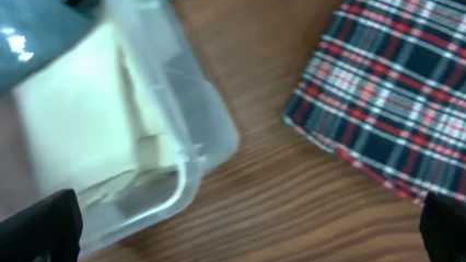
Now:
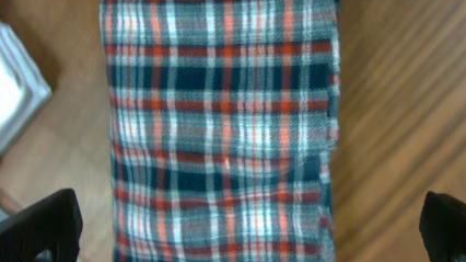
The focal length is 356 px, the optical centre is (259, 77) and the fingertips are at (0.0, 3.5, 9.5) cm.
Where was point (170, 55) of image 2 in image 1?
out of view
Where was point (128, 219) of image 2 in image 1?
[333, 73]
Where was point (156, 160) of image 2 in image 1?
[396, 30]
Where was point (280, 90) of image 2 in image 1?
out of view
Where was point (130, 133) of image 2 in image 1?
out of view
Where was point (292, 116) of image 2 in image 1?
out of view
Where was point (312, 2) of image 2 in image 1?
out of view
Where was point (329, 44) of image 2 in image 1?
out of view
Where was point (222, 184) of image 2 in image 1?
[448, 78]
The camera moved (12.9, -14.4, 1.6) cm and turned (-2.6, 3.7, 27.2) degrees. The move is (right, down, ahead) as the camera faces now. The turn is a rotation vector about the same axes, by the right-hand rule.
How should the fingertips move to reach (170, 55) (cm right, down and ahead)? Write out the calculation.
In image 1: out of view, so can't triangulate
Depth ≈ 24.2 cm
Right of the camera = (x − centre x) × depth ÷ focal length = (170 − 259) × 24.2 ÷ 356 = -6.0 cm
Down from the camera = (y − centre y) × depth ÷ focal length = (55 − 77) × 24.2 ÷ 356 = -1.5 cm
From the fingertips = (right, down, depth) − fingertips = (-6.0, -1.5, 24.2) − (0.0, 3.5, 9.5) = (-6.0, -5.0, 14.7) cm
Would closing now pinch that exact spot? no
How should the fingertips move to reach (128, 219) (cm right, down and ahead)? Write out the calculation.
In image 1: (333, 73)
Lens distortion: small
With the camera's turn undone = (333, 73) rotated by (2.6, -3.7, -27.2) degrees = (297, 30)
Parallax in y = 30 − 219 = -189 px
Pixels from centre = 30 − 77 = -47 px
Depth = (focal length × move down − pixels from centre × move ahead) ÷ parallax = (356 × (-14.4) − (-47) × 1.6) ÷ (-189) = (-5126.4 − (-75.2)) ÷ (-189) = -5051.2 ÷ (-189) = 26.7 cm
Right of the camera = (x − centre x) × depth ÷ focal length = (128 − 259) × 26.7 ÷ 356 = -9.8 cm
Down from the camera = (y − centre y) × depth ÷ focal length = (219 − 77) × 26.7 ÷ 356 = 10.7 cm
From the fingertips = (right, down, depth) − fingertips = (-9.8, 10.7, 26.7) − (0.0, 3.5, 9.5) = (-9.8, 7.2, 17.2) cm
Would closing now pinch that exact spot? no
